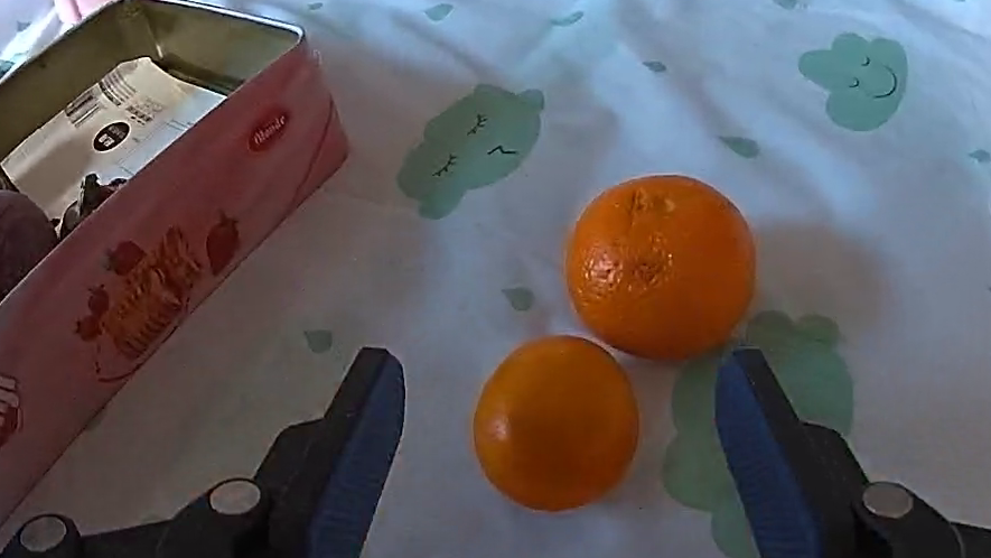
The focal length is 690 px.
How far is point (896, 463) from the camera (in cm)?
13.7
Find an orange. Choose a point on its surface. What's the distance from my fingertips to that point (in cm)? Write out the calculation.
Where the fingertips would meet: pixel (562, 375), depth ≈ 12.9 cm
Orange: pixel (557, 422), depth ≈ 12.8 cm
Ahead = object depth − fingertip depth = 12.8 − 12.9 = -0.1 cm
Right of the fingertips ≈ -0.1 cm
Down from the fingertips ≈ 0.9 cm
Distance = √(ahead² + right² + down²) = √((-0.1)² + (-0.1)² + 0.9²) = 0.9 cm
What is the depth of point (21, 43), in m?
0.364
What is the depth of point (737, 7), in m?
0.291
